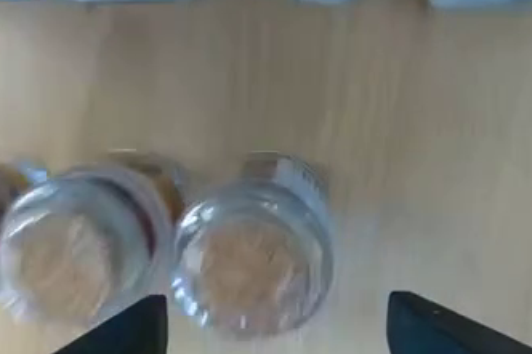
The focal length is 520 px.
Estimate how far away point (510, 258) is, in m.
0.163
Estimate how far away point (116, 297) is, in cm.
12.4
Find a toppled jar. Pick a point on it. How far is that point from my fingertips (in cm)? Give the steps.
Where the fingertips would meet: at (277, 314), depth ≈ 11.0 cm
Toppled jar: at (252, 276), depth ≈ 11.3 cm
Forward = object depth - fingertip depth = 11.3 - 11.0 = 0.3 cm
Right of the fingertips ≈ -0.5 cm
Down from the fingertips ≈ -0.8 cm
Total distance = √(forward² + right² + down²) = √(0.3² + (-0.5)² + (-0.8)²) = 1.0 cm
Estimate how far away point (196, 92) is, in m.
0.164
